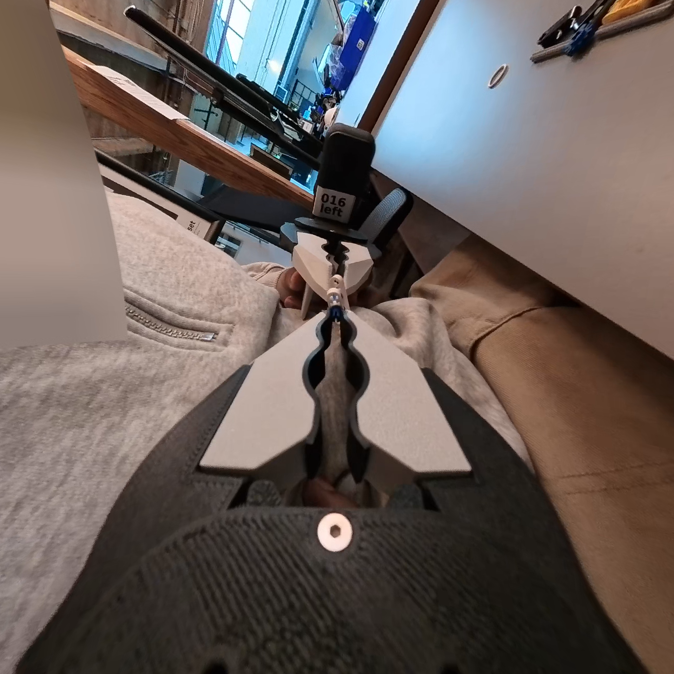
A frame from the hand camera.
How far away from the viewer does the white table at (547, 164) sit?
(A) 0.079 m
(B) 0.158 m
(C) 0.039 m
B
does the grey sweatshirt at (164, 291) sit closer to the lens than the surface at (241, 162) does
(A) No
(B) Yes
B
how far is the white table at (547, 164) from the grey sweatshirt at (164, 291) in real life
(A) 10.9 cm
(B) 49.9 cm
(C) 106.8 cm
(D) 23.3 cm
D
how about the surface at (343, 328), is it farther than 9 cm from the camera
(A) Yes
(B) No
A
